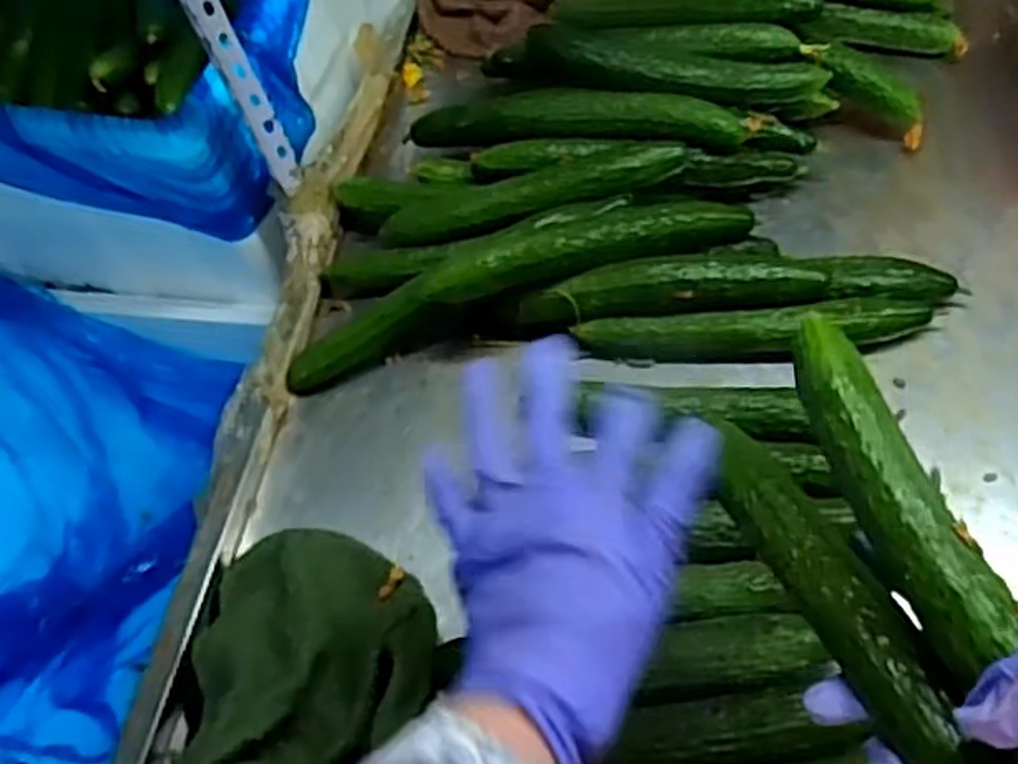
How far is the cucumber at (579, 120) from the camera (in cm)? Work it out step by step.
Edges: (414, 120), (750, 122)
Real size ~ 26.3 cm
Size in the image = sqrt((750 - 414)**2 + (122 - 120)**2) = 336 px
Focal length ~ 930 px
Depth = focal length * real size / size in the image = 930 * 26.3 / 336 = 72.8 cm
